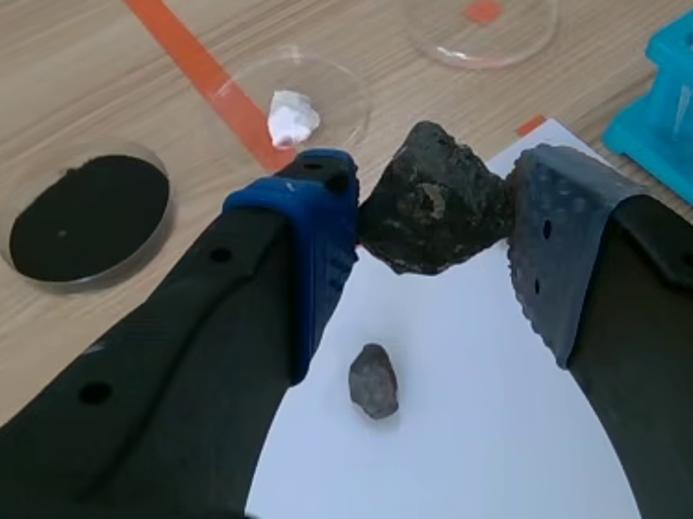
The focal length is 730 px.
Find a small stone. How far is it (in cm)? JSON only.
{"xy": [373, 379], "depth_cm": 28.7}
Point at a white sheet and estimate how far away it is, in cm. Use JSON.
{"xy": [460, 469], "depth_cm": 28.1}
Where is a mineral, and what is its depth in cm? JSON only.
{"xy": [423, 212], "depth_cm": 13.8}
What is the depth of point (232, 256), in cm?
10.4
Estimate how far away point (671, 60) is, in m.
0.308
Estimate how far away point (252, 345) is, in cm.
10.5
